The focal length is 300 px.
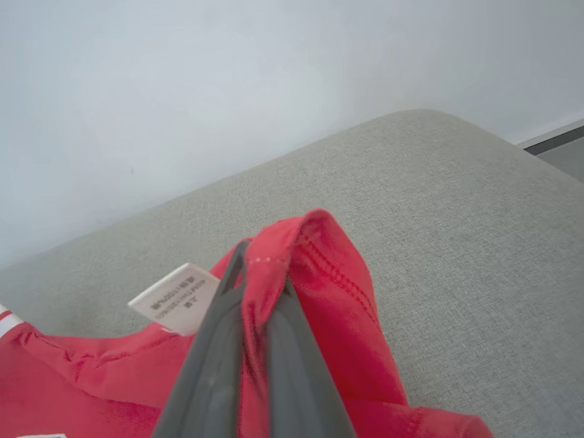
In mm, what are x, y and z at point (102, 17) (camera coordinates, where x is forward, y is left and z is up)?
(403, 263, 282)

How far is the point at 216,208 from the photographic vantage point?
36.8 centimetres

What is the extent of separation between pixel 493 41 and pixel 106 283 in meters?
0.739

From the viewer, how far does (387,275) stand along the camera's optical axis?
244 millimetres

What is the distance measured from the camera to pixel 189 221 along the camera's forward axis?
0.362 m

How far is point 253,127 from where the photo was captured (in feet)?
1.802

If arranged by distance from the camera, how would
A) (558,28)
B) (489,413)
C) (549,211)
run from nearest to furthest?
(489,413), (549,211), (558,28)

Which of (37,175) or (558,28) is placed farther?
(558,28)

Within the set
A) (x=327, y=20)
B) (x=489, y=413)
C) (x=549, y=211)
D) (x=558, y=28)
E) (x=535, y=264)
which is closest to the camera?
(x=489, y=413)

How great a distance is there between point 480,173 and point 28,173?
67.4cm

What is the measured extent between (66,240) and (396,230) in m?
0.634

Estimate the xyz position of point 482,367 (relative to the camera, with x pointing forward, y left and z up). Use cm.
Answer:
(18.6, -12.0, -9.3)

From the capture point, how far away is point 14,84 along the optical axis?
411mm

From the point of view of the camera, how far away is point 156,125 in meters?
0.502

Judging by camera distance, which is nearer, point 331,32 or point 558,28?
point 331,32

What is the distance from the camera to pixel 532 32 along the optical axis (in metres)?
0.580

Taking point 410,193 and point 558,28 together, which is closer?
point 410,193

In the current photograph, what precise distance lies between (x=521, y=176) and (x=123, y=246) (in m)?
0.445

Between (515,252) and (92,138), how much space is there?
1.941ft

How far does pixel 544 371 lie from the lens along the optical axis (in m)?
0.179

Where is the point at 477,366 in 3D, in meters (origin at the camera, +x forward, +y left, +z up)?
(0.187, -0.118, -0.093)

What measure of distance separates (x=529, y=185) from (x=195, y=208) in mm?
362

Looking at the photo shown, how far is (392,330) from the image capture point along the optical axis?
8.32 inches
